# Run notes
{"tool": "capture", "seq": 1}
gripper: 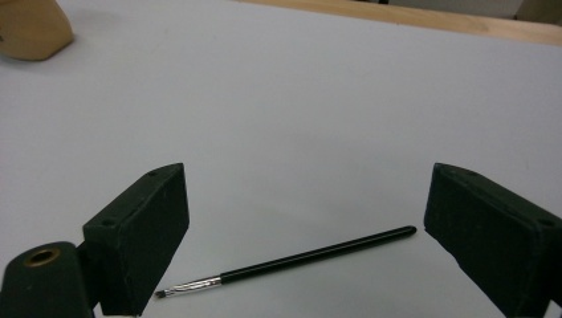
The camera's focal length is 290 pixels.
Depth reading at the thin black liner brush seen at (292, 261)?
16.0cm

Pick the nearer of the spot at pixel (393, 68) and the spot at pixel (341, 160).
the spot at pixel (341, 160)

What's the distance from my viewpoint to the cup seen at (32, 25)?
28.2cm

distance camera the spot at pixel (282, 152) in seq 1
21.2cm

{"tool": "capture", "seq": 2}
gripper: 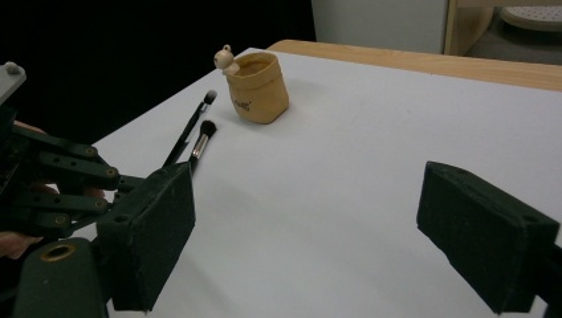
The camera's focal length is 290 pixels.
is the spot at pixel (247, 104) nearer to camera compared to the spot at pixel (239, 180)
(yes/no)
no

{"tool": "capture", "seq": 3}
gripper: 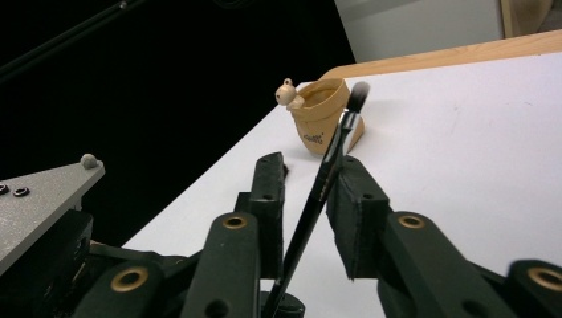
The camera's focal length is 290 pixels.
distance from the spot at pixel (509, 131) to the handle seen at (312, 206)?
26.4cm

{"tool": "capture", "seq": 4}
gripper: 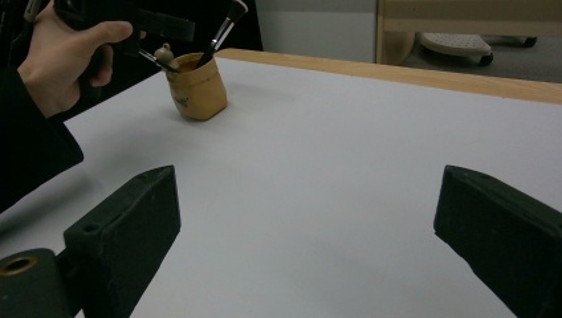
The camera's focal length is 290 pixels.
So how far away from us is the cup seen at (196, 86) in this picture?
39.7cm

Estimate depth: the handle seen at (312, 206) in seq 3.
9.1cm

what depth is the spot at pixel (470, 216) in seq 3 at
21.8cm

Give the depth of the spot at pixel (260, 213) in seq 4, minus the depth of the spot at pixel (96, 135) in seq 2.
-80.0cm

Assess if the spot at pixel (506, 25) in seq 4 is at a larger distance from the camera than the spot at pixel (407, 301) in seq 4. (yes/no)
yes

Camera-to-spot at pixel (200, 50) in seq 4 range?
146.9cm

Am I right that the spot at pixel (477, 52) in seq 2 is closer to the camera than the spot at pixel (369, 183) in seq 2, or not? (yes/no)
no

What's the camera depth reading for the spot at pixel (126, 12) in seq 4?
29.2cm

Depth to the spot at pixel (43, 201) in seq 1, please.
19.1cm

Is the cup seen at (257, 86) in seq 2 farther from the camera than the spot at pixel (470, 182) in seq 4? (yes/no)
yes

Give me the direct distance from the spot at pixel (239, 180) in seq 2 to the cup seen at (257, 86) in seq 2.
12.4cm

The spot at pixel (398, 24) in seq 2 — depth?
140.9cm

